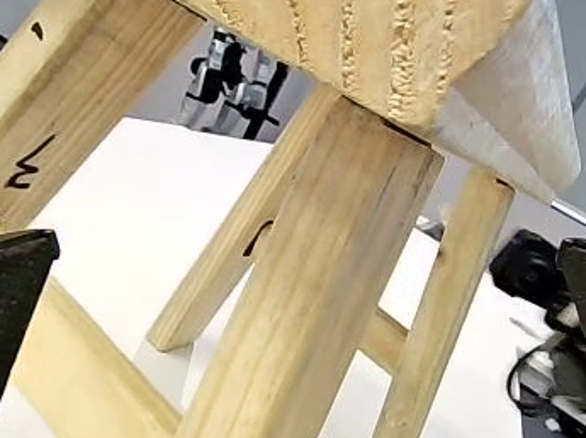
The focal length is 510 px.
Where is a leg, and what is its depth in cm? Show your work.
Location: (469, 236)
Endpoints: (403, 353), (444, 369)
Apparent span = √((444 − 403)² + (369 − 353)²) = 44 px
True span ≈ 2.3 cm
Depth = focal length × true span ÷ apparent span = 510 × 2.3 ÷ 44 = 26.7 cm
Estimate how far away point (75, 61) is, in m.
0.164
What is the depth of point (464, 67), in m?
0.073
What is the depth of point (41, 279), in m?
0.094
